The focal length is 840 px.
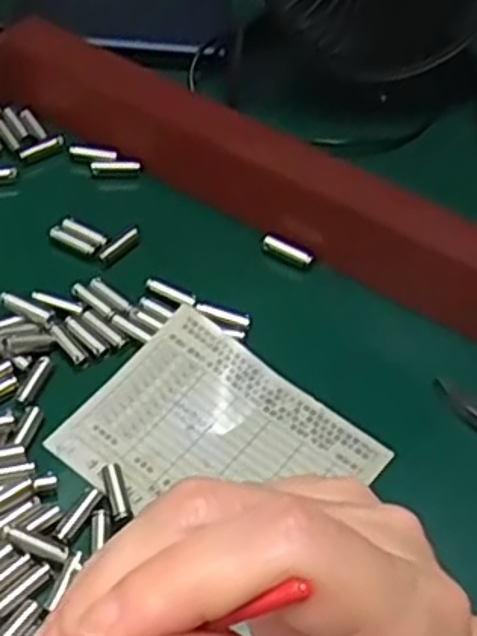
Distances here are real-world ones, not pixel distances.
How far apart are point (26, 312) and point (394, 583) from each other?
246 millimetres

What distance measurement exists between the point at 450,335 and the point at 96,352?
0.501 ft

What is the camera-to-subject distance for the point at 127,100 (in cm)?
43.5

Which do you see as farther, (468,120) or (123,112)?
(468,120)

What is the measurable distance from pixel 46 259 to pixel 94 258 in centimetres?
2.2

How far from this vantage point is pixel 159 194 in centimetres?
42.8

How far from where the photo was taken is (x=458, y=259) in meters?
0.371

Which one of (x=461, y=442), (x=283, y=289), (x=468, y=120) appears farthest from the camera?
(x=468, y=120)

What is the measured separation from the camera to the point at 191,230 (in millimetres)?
423

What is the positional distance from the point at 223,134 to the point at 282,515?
30.4cm

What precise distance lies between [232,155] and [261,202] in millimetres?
26

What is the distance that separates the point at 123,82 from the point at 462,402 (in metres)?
0.225

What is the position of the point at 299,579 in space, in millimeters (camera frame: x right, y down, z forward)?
(10, 42, 135)

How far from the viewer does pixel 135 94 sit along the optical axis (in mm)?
433

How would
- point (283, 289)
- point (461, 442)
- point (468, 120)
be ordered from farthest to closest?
1. point (468, 120)
2. point (283, 289)
3. point (461, 442)

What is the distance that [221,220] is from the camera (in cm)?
41.7

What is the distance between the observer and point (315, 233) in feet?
1.354

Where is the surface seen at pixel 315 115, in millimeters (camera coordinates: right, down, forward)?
(41, -110, 497)

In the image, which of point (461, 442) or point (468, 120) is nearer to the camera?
point (461, 442)

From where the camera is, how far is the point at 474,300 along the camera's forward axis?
0.383 m

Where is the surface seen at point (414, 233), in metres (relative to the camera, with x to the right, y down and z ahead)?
(0.072, -0.034, 0.377)

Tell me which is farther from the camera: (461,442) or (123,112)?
(123,112)

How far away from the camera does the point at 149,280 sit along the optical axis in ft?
1.260
